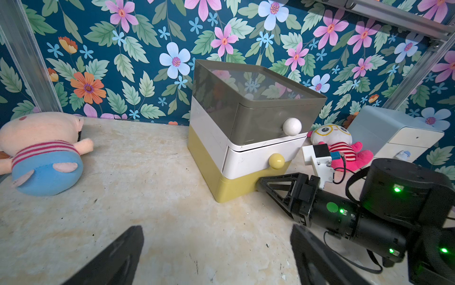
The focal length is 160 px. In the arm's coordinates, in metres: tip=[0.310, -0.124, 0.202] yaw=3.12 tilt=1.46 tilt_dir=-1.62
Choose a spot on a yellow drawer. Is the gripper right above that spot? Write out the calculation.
Yellow drawer: pixel (236, 185)
Going straight down, the gripper lands: below the picture
Gap right in the picture ≈ 0.059 m
Gap up in the picture ≈ 0.165 m
Picture right, in the arm's axes = (cos(yaw), sin(yaw)) = (cos(3.12), sin(3.12)) = (-1.000, 0.022)
Picture up, in the arm's axes = (-sin(yaw), cos(yaw)) = (-0.022, -1.000)
Move = gap right × picture right + gap up × picture up = 0.059 × (-1.000, 0.022) + 0.165 × (-0.022, -1.000) = (-0.063, -0.164) m
Goal = tip + move = (0.310, -0.124) + (-0.063, -0.164) = (0.247, -0.288) m
Length of the move = √((-0.063)² + (-0.164)²) = 0.176 m
Lined up (within 0.02 m)? 0.176 ≥ 0.02, so no
